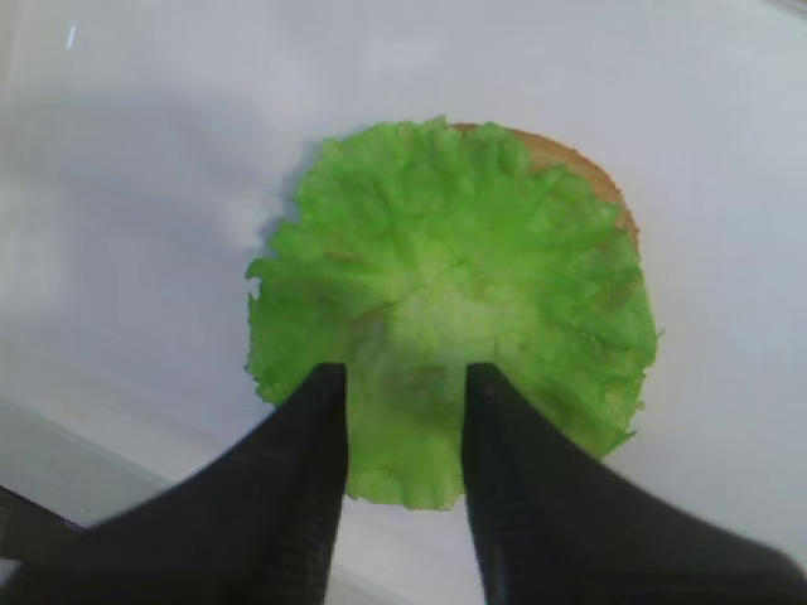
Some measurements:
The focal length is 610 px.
### To reach the lettuce near (433, 257), how far do I go left or right, up or down, forward or back (inches)?
right: 0.3 inches, up: 0.4 inches and forward: 2.5 inches

